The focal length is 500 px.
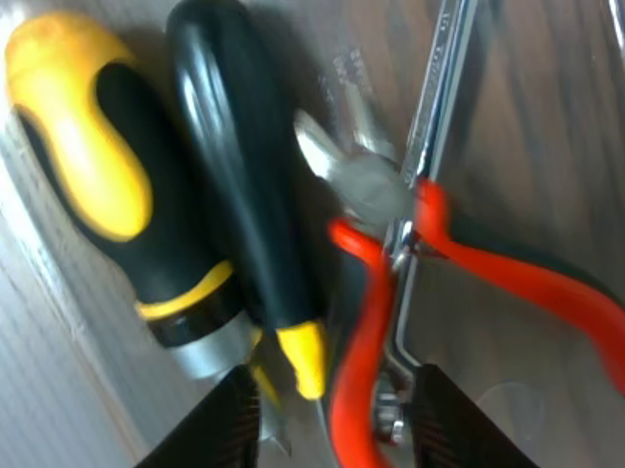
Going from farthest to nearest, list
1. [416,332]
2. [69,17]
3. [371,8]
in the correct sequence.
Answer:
[416,332] > [371,8] > [69,17]

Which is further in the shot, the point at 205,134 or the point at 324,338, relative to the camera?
the point at 324,338

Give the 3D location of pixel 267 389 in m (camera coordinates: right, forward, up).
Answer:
(-0.012, 0.141, -0.043)

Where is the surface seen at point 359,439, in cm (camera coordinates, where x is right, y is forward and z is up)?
(1.2, 13.2, -5.4)

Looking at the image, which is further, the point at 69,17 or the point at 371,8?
the point at 371,8

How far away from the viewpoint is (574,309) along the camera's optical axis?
131 millimetres

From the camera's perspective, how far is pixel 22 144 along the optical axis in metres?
0.13

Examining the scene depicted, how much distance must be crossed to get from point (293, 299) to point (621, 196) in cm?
9.4

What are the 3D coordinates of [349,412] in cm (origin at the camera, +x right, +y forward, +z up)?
(1.0, 13.0, -4.6)

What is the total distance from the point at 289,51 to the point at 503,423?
0.12 metres

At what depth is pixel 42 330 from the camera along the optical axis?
14.5cm

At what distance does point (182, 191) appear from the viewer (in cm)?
10.6

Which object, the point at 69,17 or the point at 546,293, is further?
the point at 546,293

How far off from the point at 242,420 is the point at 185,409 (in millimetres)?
75

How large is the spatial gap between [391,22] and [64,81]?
0.248ft

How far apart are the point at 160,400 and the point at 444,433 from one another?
0.10 metres

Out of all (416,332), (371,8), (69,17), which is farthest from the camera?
(416,332)

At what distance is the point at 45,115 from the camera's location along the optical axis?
0.314 feet

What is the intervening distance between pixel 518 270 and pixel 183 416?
10.4 centimetres

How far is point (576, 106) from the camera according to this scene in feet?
0.42

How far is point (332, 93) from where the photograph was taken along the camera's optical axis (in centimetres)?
12.7

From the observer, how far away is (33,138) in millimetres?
99

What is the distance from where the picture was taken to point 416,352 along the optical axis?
145 mm
